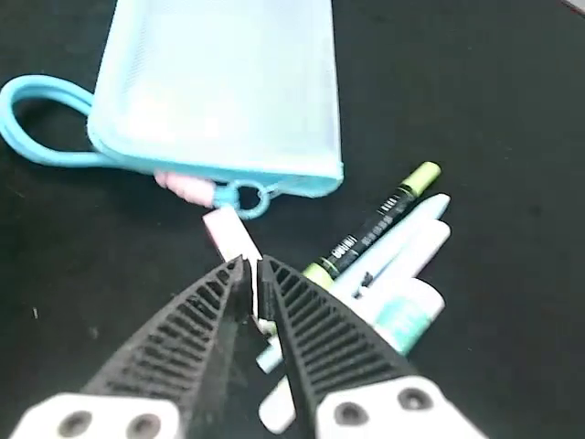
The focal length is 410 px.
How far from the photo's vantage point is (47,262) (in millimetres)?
198

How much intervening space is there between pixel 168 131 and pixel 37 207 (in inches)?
2.95

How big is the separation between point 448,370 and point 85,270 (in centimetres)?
18.7

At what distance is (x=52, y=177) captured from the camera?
0.703 ft

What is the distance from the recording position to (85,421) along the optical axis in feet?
0.244

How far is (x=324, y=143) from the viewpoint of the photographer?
0.719 feet

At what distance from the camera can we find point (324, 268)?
210mm

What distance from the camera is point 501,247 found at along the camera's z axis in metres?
0.245

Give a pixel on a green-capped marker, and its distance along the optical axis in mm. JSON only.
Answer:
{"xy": [375, 230], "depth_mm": 224}

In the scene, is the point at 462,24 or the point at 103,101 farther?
the point at 462,24

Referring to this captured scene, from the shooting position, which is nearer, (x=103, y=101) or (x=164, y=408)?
(x=164, y=408)

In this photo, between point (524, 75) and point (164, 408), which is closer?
point (164, 408)

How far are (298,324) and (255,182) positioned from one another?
12.2 centimetres

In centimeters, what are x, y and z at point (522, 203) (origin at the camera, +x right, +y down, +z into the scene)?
(14.7, -0.6, 26.0)

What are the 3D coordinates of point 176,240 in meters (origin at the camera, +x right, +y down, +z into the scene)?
(-0.057, 0.014, 0.213)

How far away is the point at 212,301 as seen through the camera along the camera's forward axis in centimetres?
11.0

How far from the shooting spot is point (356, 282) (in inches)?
8.30

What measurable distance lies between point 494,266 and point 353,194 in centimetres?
9.1
